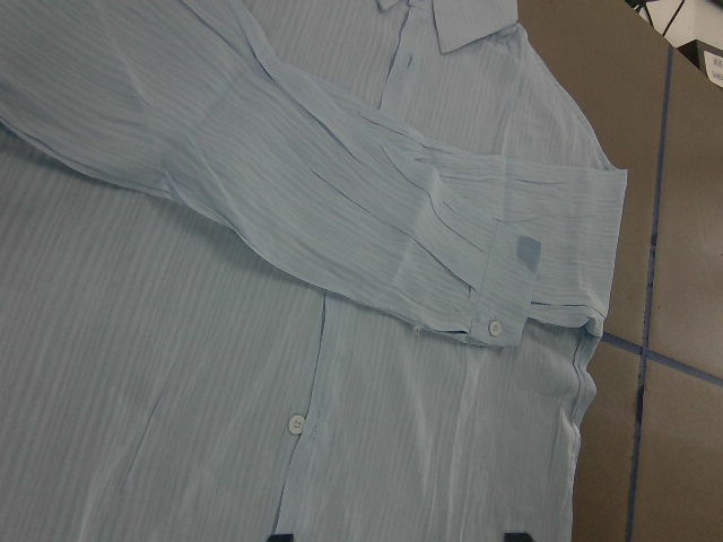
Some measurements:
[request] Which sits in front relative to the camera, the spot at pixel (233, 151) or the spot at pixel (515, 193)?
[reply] the spot at pixel (233, 151)
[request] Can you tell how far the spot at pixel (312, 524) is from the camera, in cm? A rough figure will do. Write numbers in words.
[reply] thirty-five centimetres
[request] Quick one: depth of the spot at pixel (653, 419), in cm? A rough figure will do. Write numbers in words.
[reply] fifty-seven centimetres
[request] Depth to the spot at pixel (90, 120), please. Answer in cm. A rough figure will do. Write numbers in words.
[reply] thirty centimetres
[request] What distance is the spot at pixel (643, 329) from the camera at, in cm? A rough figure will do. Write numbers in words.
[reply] fifty-seven centimetres
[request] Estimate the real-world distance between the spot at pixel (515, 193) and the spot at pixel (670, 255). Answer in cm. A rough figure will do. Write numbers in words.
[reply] twenty-six centimetres
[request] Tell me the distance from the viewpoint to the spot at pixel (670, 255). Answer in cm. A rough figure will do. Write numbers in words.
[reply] sixty-two centimetres
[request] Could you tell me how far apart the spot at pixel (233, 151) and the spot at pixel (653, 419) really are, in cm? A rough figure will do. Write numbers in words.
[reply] fifty-two centimetres
